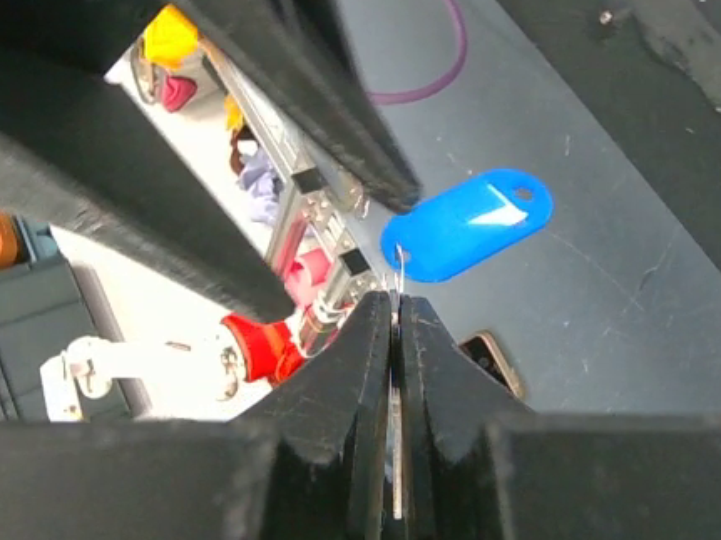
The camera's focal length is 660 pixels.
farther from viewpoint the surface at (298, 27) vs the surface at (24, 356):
The surface at (24, 356).
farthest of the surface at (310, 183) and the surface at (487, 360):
The surface at (310, 183).
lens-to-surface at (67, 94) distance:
134 millimeters.
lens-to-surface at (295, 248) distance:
911 millimeters.
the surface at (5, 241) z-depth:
2413 millimeters.
